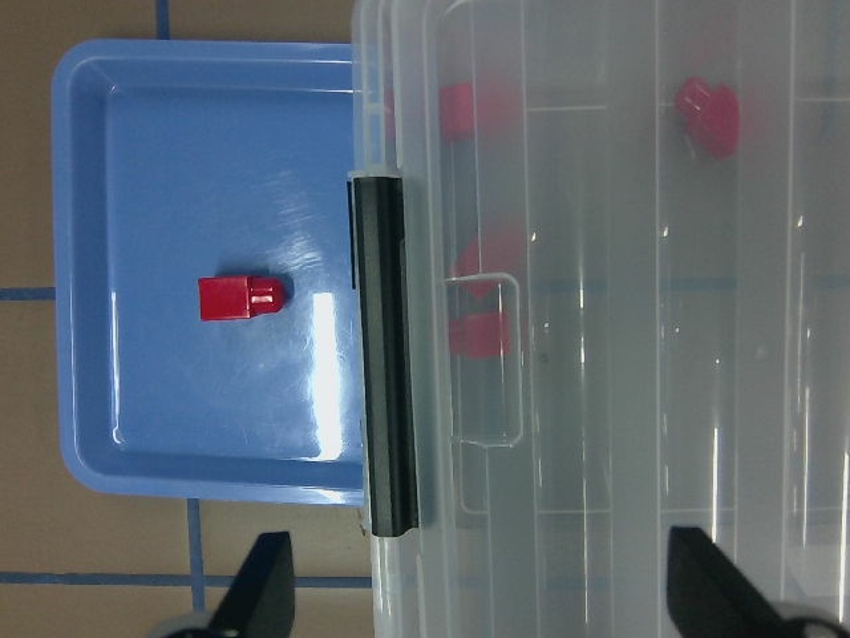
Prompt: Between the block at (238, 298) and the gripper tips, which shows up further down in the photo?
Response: The gripper tips.

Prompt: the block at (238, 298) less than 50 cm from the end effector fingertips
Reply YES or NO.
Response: YES.

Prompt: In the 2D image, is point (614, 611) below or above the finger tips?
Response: Below.

